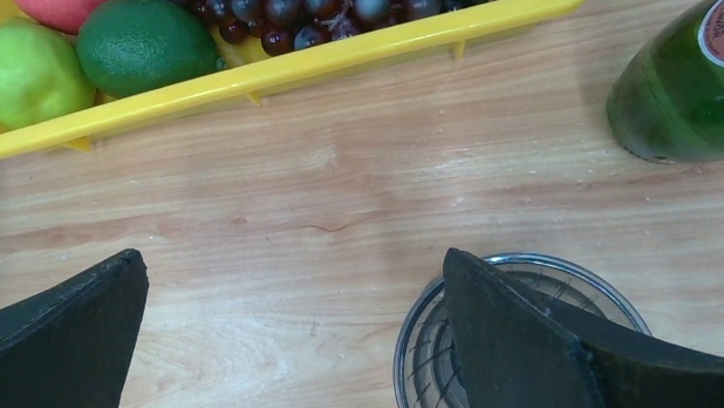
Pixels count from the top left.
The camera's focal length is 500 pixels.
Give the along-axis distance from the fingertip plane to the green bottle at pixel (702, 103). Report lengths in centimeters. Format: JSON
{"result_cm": 7}
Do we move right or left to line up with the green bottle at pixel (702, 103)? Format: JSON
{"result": "right"}
